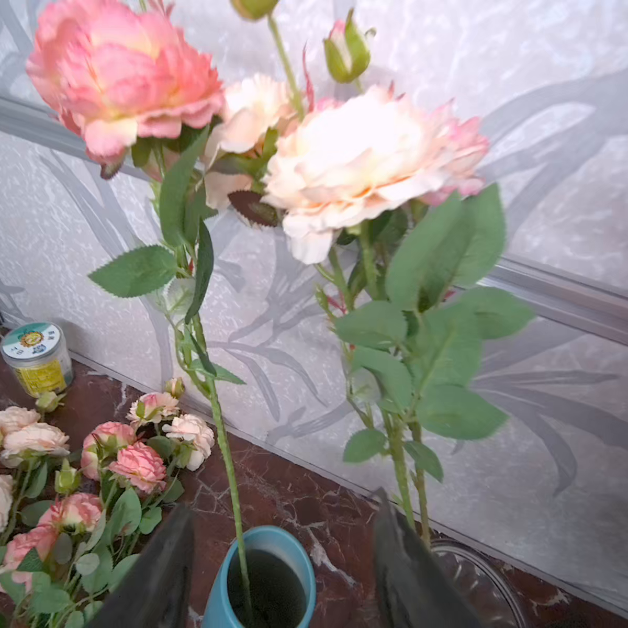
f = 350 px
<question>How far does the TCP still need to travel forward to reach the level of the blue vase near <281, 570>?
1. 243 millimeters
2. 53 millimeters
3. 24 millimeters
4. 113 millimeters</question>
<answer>4.</answer>
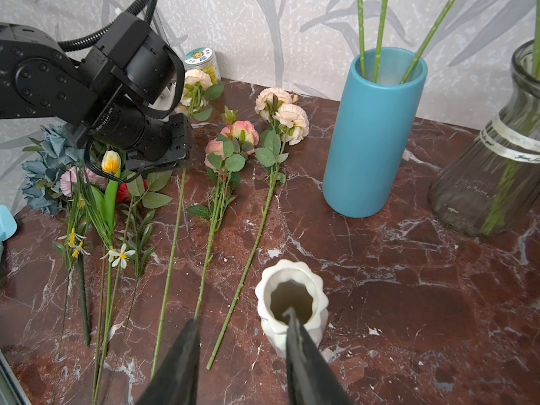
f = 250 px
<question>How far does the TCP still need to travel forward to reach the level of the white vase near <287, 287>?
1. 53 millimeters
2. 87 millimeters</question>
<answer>2.</answer>
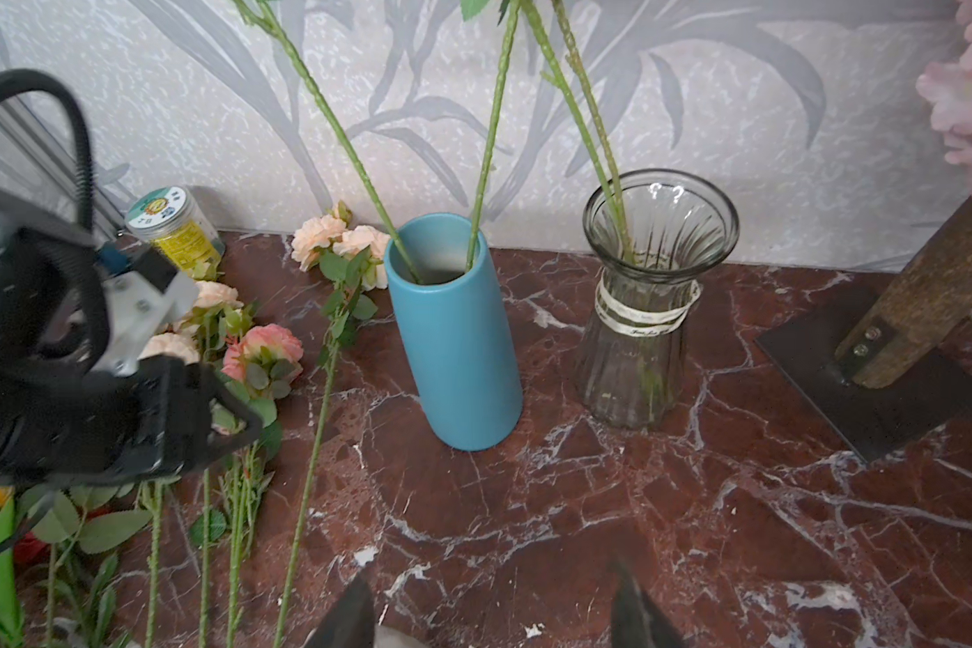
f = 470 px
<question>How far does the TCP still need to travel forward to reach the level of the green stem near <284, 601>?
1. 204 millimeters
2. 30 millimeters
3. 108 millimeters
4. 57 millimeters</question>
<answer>1.</answer>
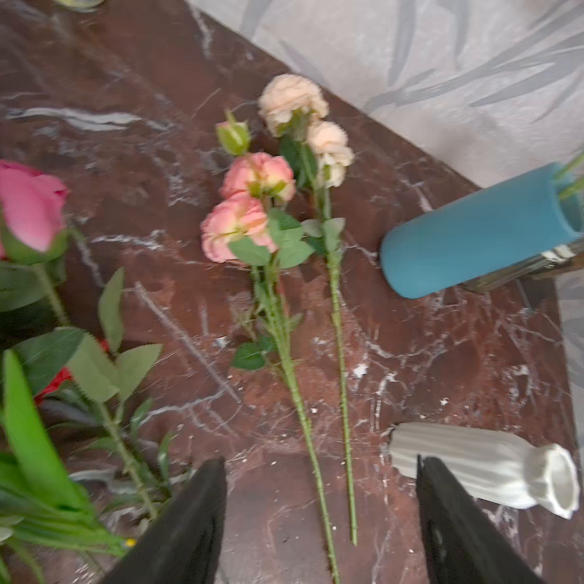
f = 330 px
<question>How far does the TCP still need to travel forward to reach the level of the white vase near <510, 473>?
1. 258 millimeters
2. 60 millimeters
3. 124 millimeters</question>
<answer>3.</answer>
